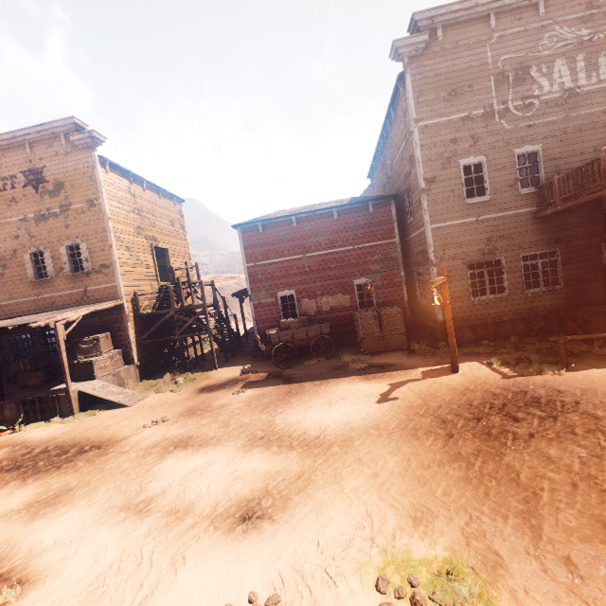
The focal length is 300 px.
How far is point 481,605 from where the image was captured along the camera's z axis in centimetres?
297

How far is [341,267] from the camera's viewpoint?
50.9 ft

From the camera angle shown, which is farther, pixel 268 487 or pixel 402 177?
pixel 402 177

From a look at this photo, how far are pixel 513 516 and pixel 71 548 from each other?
6.50m

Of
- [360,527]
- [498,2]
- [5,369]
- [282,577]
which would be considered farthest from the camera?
[5,369]

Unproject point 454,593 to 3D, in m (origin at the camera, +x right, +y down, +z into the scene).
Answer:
(1.60, 3.05, 3.19)

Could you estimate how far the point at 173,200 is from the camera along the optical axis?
835 inches

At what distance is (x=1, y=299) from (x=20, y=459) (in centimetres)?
1143

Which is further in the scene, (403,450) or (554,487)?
(403,450)

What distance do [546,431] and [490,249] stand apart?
8.17 metres

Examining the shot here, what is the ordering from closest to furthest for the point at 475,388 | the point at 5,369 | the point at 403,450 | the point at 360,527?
the point at 360,527, the point at 403,450, the point at 475,388, the point at 5,369

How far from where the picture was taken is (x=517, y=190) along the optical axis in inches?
462

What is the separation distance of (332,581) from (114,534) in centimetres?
369

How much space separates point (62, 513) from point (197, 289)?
1365cm

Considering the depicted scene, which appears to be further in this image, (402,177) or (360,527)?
(402,177)

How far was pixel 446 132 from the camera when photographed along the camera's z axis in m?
11.8

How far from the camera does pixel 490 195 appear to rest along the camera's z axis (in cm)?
1184

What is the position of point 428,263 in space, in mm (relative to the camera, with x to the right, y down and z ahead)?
(5208, -1631, 12578)

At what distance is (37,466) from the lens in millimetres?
7750

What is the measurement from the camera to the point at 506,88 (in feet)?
37.8

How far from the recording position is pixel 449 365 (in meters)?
10.3

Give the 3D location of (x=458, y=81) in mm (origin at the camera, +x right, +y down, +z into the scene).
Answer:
(6000, -8517, 11672)

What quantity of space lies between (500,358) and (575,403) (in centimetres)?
331
